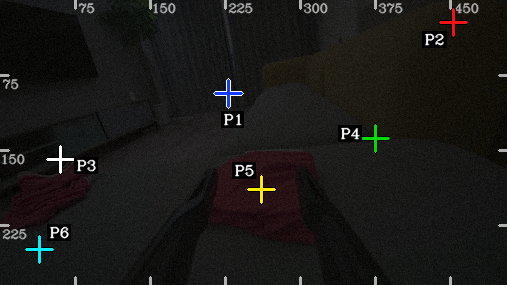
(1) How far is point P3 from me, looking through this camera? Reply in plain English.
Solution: Point P3 sits 1730 millimetres from the camera.
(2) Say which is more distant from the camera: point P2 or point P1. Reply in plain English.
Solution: Out of point P2 and point P1, the one further from the camera is point P1.
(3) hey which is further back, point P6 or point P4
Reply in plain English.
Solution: From the camera's viewpoint, the farther of point P6 and point P4 is point P4.
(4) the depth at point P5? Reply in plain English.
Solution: From the lens, point P5 is about 281 millimetres away.
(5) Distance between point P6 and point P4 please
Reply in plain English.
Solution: As the crow flies, point P6 to point P4 is 885 millimetres.
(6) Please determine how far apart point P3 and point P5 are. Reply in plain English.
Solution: Point P5 lies at a distance from point P3 of about 2304 millimetres.
